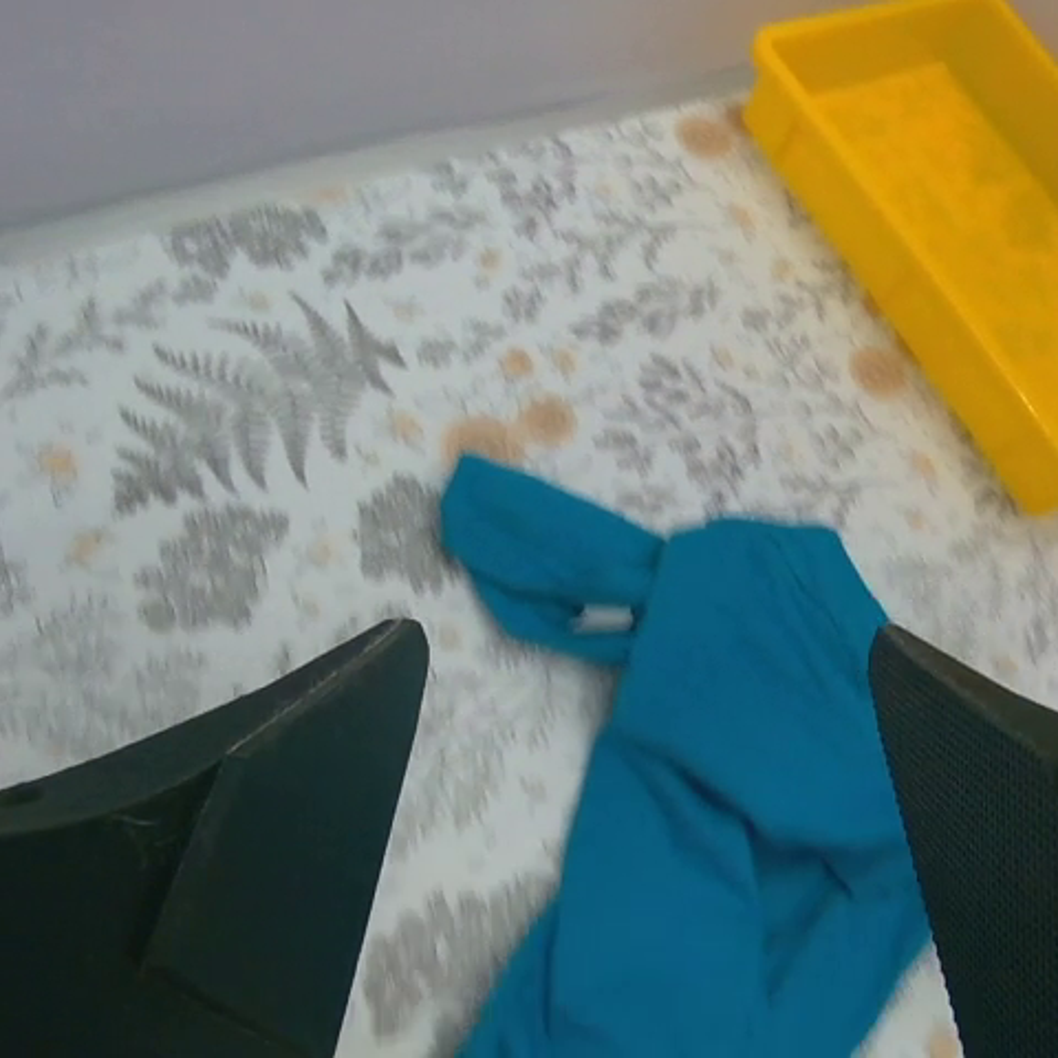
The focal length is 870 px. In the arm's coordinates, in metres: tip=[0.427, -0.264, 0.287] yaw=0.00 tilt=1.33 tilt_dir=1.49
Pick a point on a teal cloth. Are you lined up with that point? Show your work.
Teal cloth: pixel (737, 915)
Spot straight below the gripper: (457, 821)
Error right in the image ≈ 0.124 m
Error up in the image ≈ -0.037 m
Image right, in the arm's axes = (cos(yaw), sin(yaw)) = (cos(0.00), sin(0.00)) = (1.000, 0.000)
Image up, in the arm's axes = (-sin(yaw), cos(yaw)) = (0.000, 1.000)
Move = error right × image right + error up × image up = 0.124 × (1.000, 0.000) + (-0.037) × (0.000, 1.000) = (0.124, -0.037) m
New position = tip + move = (0.427, -0.264) + (0.124, -0.037) = (0.551, -0.301) m
Length of the move = √(0.124² + (-0.037)²) = 0.129 m
Lined up (within 0.02 m)? 0.129 ≥ 0.02, so no
